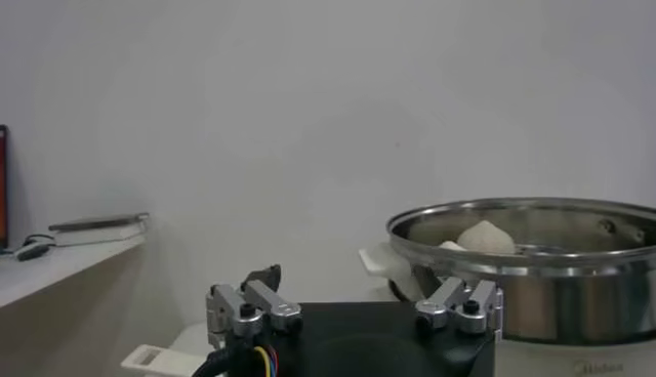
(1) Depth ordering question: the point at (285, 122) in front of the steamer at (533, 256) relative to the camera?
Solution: No
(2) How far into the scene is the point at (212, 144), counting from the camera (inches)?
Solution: 26.4
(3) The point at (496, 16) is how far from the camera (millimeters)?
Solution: 646
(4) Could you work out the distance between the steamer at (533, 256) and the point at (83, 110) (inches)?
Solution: 31.0
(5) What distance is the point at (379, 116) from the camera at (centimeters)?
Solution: 66.6
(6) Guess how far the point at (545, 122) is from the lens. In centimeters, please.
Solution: 66.9
